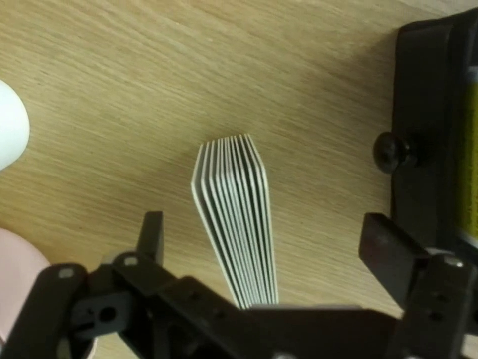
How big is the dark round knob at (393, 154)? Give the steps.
Real size ≈ 2.0 cm
Edge pixels: (384, 132), (398, 166)
Apparent size = √((398 − 384)² + (166 − 132)²) = 37 px
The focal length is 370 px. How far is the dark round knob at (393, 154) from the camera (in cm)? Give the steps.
Depth = focal length × real size ÷ apparent size = 370 × 2.0 ÷ 37 = 20.0 cm
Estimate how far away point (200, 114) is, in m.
0.244
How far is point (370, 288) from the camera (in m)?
0.274
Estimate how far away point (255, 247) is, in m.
0.161
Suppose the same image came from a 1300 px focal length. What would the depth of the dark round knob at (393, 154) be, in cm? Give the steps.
Depth = focal length × real size ÷ apparent size = 1300 × 2.0 ÷ 37 = 70.3 cm
